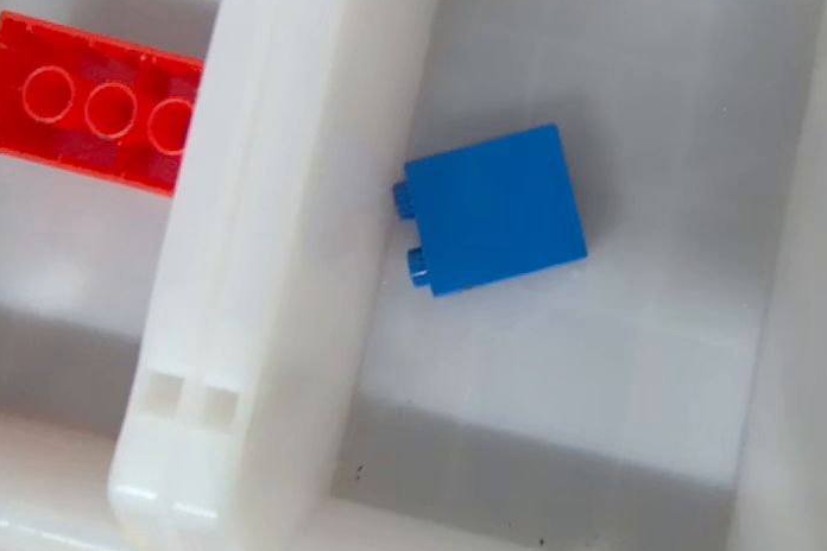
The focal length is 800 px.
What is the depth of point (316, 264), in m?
0.150
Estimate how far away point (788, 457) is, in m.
0.169
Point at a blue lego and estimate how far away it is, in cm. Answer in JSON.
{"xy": [488, 202], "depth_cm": 19.4}
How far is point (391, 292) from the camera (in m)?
0.209
